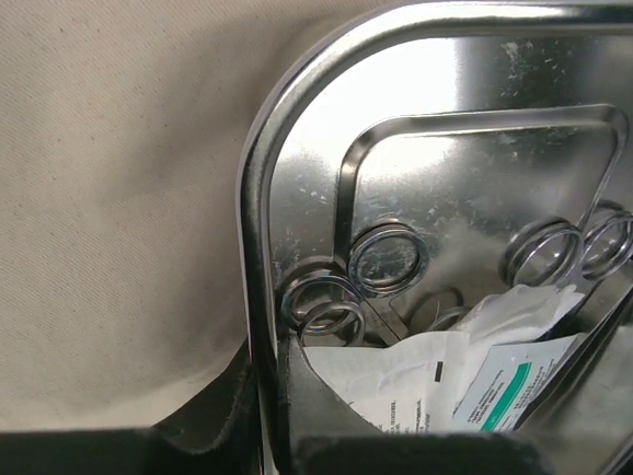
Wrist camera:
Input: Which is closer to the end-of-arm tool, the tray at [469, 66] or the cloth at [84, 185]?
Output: cloth
